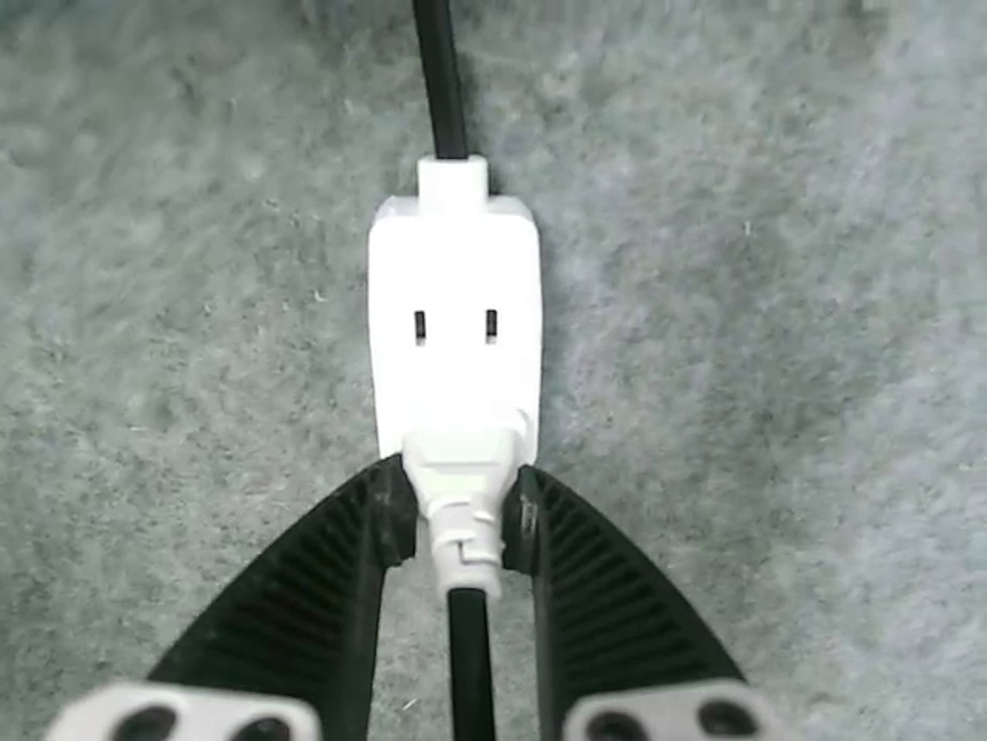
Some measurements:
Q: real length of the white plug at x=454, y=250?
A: Maybe 6.9cm.
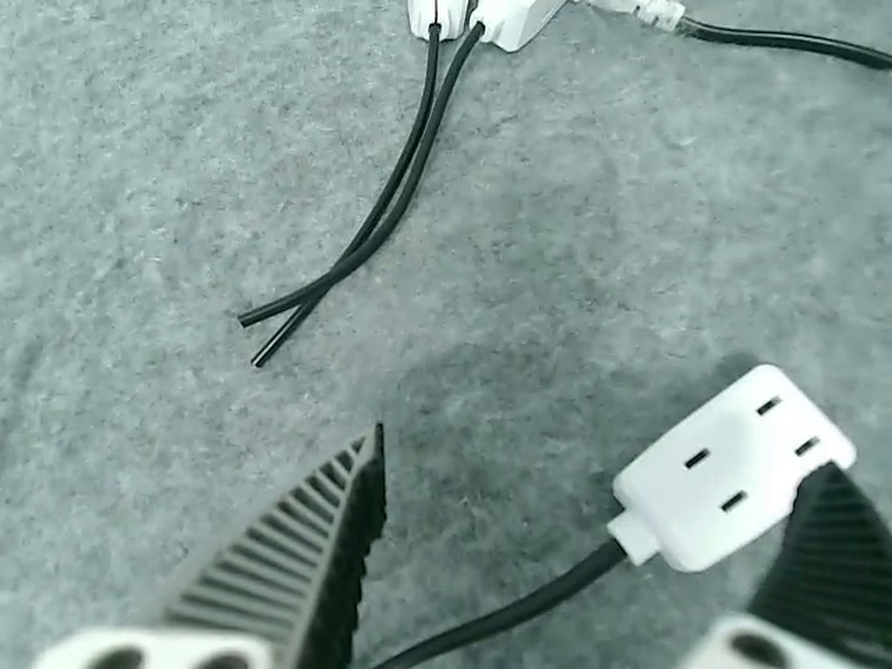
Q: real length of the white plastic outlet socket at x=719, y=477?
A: Maybe 5.7cm.
